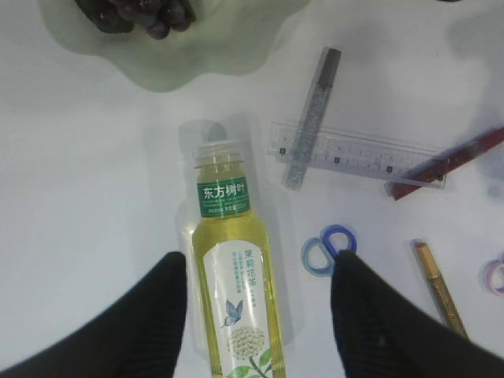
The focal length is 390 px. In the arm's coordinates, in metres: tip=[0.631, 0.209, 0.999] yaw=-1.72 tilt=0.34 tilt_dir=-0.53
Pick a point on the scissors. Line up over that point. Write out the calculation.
Scissors: pixel (324, 243)
Spot straight below the gripper: (225, 205)
Offset right in the picture ≈ 0.094 m
Offset up in the picture ≈ -0.041 m
Picture right, in the arm's axes = (cos(yaw), sin(yaw)) = (cos(-1.72), sin(-1.72)) = (-0.149, -0.989)
Picture up, in the arm's axes = (-sin(yaw), cos(yaw)) = (0.989, -0.149)
Move = offset right × picture right + offset up × picture up = 0.094 × (-0.149, -0.989) + (-0.041) × (0.989, -0.149) = (-0.055, -0.087) m
Goal = tip + move = (0.631, 0.209) + (-0.055, -0.087) = (0.576, 0.122) m
Length of the move = √((-0.055)² + (-0.087)²) = 0.103 m
Lined up before moving (within 0.02 m)? 0.103 ≥ 0.02, so no
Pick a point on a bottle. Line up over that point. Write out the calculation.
Bottle: pixel (230, 238)
Spot straight below the gripper: (225, 205)
Offset right in the picture ≈ 0.003 m
Offset up in the picture ≈ -0.023 m
Picture right, in the arm's axes = (cos(yaw), sin(yaw)) = (cos(-1.72), sin(-1.72)) = (-0.149, -0.989)
Picture up, in the arm's axes = (-sin(yaw), cos(yaw)) = (0.989, -0.149)
Move = offset right × picture right + offset up × picture up = 0.003 × (-0.149, -0.989) + (-0.023) × (0.989, -0.149) = (-0.023, 0.000) m
Goal = tip + move = (0.631, 0.209) + (-0.023, 0.000) = (0.608, 0.209) m
Length of the move = √((-0.023)² + 0.000²) = 0.023 m
Lined up before moving (within 0.02 m)? 0.023 ≥ 0.02, so no
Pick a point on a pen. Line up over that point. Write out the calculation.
Pen: pixel (433, 273)
Spot straight below the gripper: (225, 205)
Offset right in the picture ≈ 0.197 m
Offset up in the picture ≈ -0.070 m
Picture right, in the arm's axes = (cos(yaw), sin(yaw)) = (cos(-1.72), sin(-1.72)) = (-0.149, -0.989)
Picture up, in the arm's axes = (-sin(yaw), cos(yaw)) = (0.989, -0.149)
Move = offset right × picture right + offset up × picture up = 0.197 × (-0.149, -0.989) + (-0.070) × (0.989, -0.149) = (-0.099, -0.184) m
Goal = tip + move = (0.631, 0.209) + (-0.099, -0.184) = (0.532, 0.025) m
Length of the move = √((-0.099)² + (-0.184)²) = 0.209 m
Lined up before moving (within 0.02 m)? 0.209 ≥ 0.02, so no
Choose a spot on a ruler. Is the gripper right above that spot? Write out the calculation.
Ruler: pixel (359, 153)
Spot straight below the gripper: (225, 205)
Offset right in the picture ≈ 0.127 m
Offset up in the picture ≈ 0.041 m
Picture right, in the arm's axes = (cos(yaw), sin(yaw)) = (cos(-1.72), sin(-1.72)) = (-0.149, -0.989)
Picture up, in the arm's axes = (-sin(yaw), cos(yaw)) = (0.989, -0.149)
Move = offset right × picture right + offset up × picture up = 0.127 × (-0.149, -0.989) + 0.041 × (0.989, -0.149) = (0.022, -0.132) m
Goal = tip + move = (0.631, 0.209) + (0.022, -0.132) = (0.653, 0.077) m
Length of the move = √(0.022² + (-0.132)²) = 0.134 m
Lined up (within 0.02 m)? 0.134 ≥ 0.02, so no
